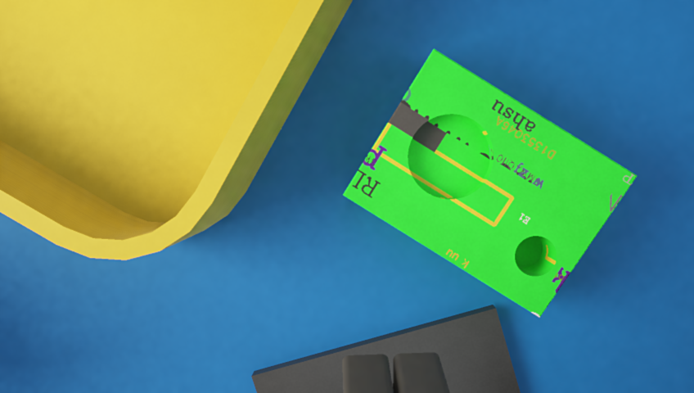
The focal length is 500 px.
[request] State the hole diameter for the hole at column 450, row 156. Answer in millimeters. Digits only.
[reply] 27
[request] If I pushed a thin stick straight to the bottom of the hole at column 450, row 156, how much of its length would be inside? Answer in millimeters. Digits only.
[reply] 5
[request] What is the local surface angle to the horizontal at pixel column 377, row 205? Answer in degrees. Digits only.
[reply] 0
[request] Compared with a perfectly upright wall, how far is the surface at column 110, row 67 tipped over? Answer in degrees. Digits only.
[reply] 90
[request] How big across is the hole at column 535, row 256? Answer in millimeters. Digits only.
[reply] 13
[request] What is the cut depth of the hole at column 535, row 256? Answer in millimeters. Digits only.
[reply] 14
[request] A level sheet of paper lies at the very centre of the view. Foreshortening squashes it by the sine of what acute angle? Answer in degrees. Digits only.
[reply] 84
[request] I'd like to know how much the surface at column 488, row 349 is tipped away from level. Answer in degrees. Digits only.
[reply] 0
